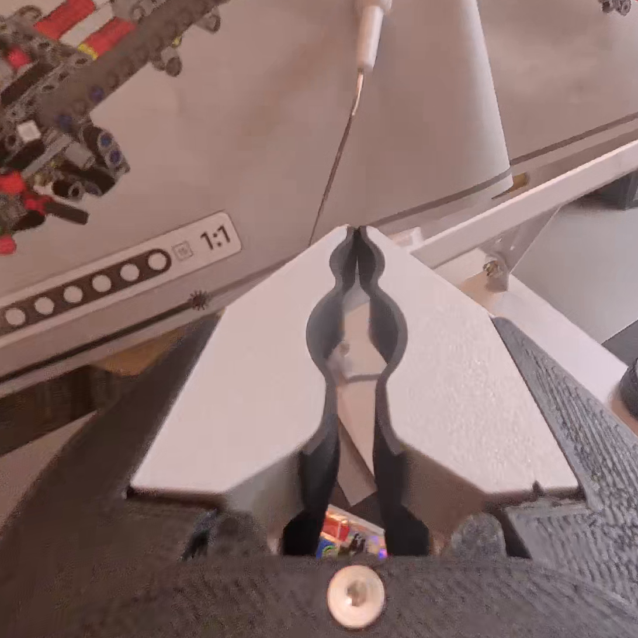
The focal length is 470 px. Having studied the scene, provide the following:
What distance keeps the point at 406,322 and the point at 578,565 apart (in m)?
0.049

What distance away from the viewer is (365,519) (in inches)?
10.45

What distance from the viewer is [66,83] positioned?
121mm

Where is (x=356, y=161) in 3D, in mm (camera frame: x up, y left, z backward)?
(49, -12, -139)

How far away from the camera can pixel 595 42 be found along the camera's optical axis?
149 mm

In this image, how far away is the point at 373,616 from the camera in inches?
2.09

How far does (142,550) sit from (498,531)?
0.145 ft

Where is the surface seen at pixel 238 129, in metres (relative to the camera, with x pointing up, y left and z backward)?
(0.054, 0.022, -0.131)

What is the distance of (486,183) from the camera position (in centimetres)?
14.9

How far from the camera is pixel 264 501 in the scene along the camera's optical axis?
0.071 metres

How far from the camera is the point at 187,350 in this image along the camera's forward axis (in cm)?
9.1

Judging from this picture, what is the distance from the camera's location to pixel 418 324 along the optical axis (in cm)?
9.4

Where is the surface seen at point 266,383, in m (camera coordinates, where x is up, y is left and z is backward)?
(-0.010, 0.008, -0.083)

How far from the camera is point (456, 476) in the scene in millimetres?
67
